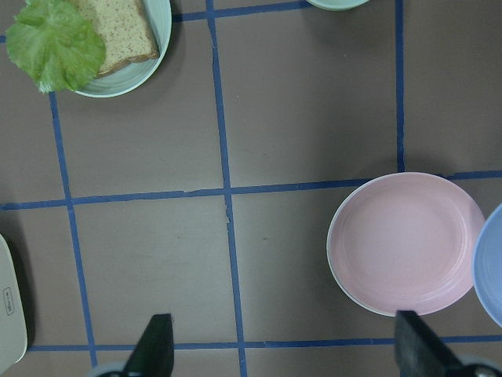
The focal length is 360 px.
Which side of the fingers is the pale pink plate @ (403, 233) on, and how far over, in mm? 194 mm to the right or so.
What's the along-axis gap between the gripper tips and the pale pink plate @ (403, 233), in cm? 34.5 cm or so.
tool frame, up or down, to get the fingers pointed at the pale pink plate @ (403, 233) Shift down.
